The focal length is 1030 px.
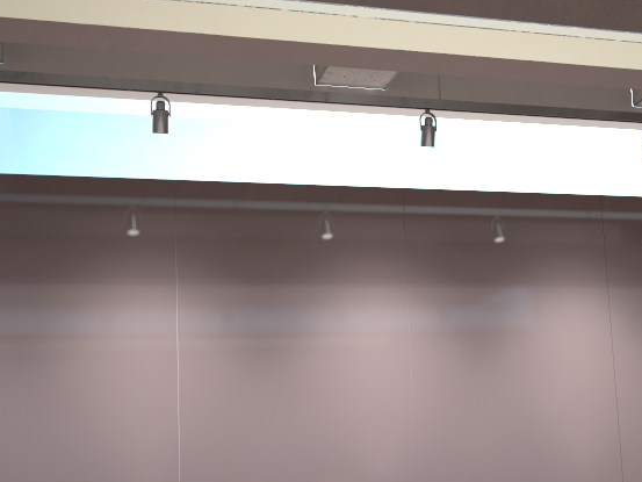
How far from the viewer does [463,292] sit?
716 centimetres

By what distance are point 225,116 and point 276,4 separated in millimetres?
4620

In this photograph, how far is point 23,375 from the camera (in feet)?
21.0

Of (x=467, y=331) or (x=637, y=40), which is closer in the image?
(x=637, y=40)

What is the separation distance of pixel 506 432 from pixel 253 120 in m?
2.83

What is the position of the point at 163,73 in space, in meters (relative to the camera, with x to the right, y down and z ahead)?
(-1.03, -1.10, 7.00)

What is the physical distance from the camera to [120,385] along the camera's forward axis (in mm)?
6507

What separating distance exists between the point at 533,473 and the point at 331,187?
2426 millimetres

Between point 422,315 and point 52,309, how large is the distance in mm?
2394

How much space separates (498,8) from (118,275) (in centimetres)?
420

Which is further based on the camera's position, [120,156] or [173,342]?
[120,156]

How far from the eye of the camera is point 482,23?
9.60 ft

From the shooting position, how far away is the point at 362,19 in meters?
2.85

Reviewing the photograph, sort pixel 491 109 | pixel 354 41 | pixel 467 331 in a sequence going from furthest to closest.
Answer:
1. pixel 467 331
2. pixel 491 109
3. pixel 354 41

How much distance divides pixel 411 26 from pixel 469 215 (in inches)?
176

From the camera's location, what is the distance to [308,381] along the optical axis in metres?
6.78

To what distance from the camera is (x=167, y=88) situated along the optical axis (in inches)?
222

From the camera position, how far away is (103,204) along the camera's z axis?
6.72 metres

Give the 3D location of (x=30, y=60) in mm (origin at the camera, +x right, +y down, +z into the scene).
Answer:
(-1823, -1132, 6815)

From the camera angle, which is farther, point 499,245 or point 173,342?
point 499,245

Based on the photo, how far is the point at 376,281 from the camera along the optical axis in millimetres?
7027

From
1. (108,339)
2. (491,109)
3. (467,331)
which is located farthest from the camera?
(467,331)

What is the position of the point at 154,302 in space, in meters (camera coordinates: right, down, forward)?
(-1.05, 0.39, 6.66)
